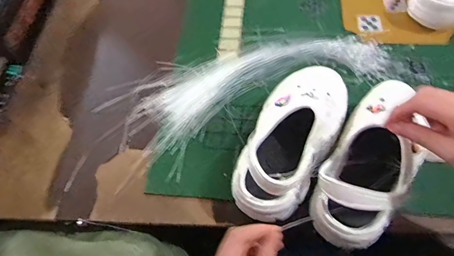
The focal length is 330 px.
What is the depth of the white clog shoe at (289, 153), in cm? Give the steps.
Edge pixels: (327, 67), (252, 219)
Physical size across the line of sight ≈ 24.0 cm
Size in pixels = sqrt((327 - 252)^2 + (219 - 67)^2) = 169 px
Depth = focal length * physical size / size in pixels = 330 * 24.0 / 169 = 46.9 cm
